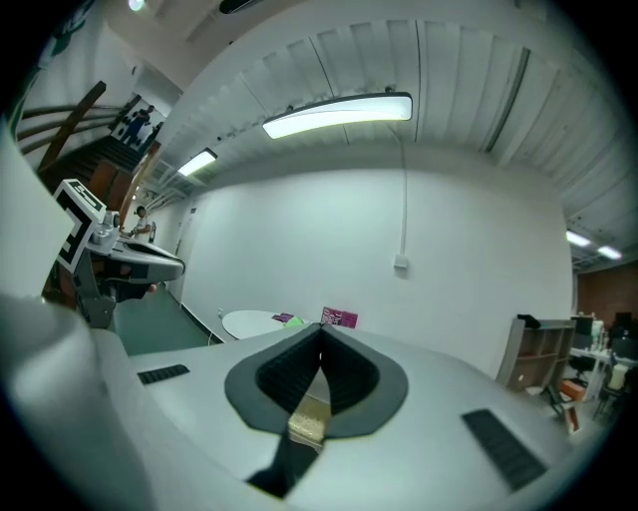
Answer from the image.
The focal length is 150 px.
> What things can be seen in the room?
Ceiling lights, a round white table, a shelf, desks, stairs, a person
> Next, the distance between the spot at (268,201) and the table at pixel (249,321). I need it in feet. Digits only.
4.4
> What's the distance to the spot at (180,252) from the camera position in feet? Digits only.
8.0
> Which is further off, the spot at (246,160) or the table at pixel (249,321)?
spot at (246,160)
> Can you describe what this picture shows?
A wide fisheye view from a gripper shows an indoor workspace with white walls, bright ceiling lights, tables, a shelf and some office furniture.
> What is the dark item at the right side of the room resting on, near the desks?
It is on top of the wooden shelf unit.
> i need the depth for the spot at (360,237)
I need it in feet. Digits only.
3.8
